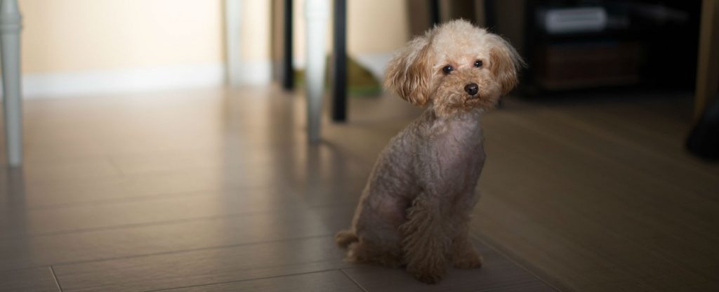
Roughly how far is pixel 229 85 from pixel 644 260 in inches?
76.9

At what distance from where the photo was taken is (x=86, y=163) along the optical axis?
8.34 feet

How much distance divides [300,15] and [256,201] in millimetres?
1437

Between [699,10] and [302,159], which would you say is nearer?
[302,159]

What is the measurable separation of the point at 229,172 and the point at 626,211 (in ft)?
3.23

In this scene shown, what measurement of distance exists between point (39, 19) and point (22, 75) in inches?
7.7

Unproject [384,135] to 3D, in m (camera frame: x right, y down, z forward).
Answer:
(0.07, -0.03, 2.83)

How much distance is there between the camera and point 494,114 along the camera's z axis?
304 cm

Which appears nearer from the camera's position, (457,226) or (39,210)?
(457,226)

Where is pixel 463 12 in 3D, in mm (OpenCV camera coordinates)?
(363, -463, 3352)

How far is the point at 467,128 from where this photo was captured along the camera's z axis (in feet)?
5.60

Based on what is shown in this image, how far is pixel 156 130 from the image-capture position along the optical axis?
113 inches

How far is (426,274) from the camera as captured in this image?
1.75 meters

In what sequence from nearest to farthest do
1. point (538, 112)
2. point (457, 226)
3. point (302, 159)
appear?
point (457, 226), point (302, 159), point (538, 112)

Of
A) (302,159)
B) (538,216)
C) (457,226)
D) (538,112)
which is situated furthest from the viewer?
(538,112)

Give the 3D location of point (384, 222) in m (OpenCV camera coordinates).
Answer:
(0.05, 0.14, 1.79)

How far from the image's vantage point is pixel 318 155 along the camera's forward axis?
8.58 feet

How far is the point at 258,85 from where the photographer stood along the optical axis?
3.52m

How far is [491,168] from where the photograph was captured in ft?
8.16

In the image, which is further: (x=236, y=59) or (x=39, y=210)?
(x=236, y=59)

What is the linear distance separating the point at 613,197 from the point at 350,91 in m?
1.30

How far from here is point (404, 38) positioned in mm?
3629

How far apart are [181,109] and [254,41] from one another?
52 cm
